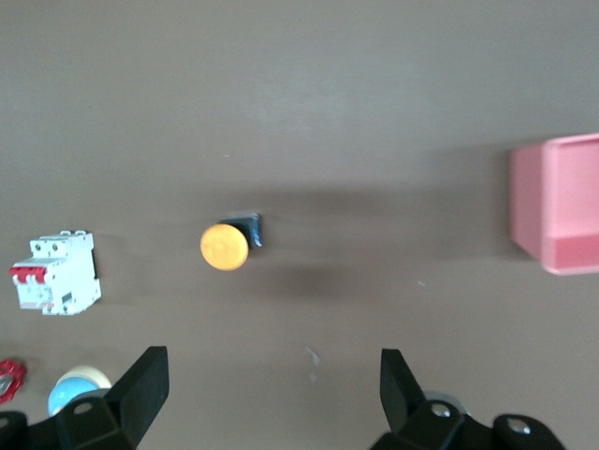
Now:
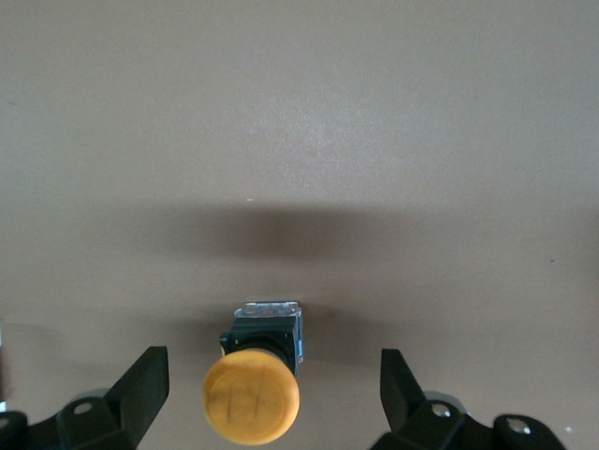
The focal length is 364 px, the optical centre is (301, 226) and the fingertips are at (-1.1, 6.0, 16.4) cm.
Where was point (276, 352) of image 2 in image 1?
[238, 229]
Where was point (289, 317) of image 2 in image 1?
[249, 218]
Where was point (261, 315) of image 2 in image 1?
[235, 218]
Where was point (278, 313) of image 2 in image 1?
[244, 217]
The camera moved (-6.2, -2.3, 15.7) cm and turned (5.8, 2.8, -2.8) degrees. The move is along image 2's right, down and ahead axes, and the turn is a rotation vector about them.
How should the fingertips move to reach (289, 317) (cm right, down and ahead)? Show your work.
Match in image 1: (249, 218)
Lens distortion: small
With the camera's turn undone = (249, 218) rotated by (-5.8, -2.8, 2.8) degrees = (230, 252)
Disparity in y = 252 - 317 = -65 px
Pixels from centre = 252 - 226 = 26 px
Depth = (focal length * move down - pixels from centre * move ahead) / disparity = (364 * (-2.3) - 26 * 15.7) / (-65) = (-837.2 - 408.2) / (-65) = -1245.4 / (-65) = 19.2 cm
Right of the camera = (x - centre x) * depth / focal length = (289 - 301) * 19.2 / 364 = -0.6 cm
Down from the camera = (y - centre y) * depth / focal length = (317 - 226) * 19.2 / 364 = 4.8 cm
Offset = (right, down, depth) - fingertips = (-0.6, 4.8, 19.2) - (-1.1, 6.0, 16.4) = (0.5, -1.2, 2.8) cm
Would the fingertips close on that exact spot? no
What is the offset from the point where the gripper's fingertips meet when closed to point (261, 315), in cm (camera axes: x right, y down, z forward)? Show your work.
Match in image 1: (235, 218)
Lens distortion: small
With the camera's turn undone = (235, 218) rotated by (-5.8, -2.8, 2.8) degrees = (216, 251)
Disparity in y = 251 - 315 = -64 px
Pixels from centre = 251 - 226 = 25 px
Depth = (focal length * move down - pixels from centre * move ahead) / disparity = (364 * (-2.3) - 25 * 15.7) / (-64) = (-837.2 - 392.5) / (-64) = -1229.7 / (-64) = 19.2 cm
Right of the camera = (x - centre x) * depth / focal length = (261 - 301) * 19.2 / 364 = -2.1 cm
Down from the camera = (y - centre y) * depth / focal length = (315 - 226) * 19.2 / 364 = 4.7 cm
Offset = (right, down, depth) - fingertips = (-2.1, 4.7, 19.2) - (-1.1, 6.0, 16.4) = (-1.0, -1.3, 2.8) cm
Would the fingertips close on that exact spot? no
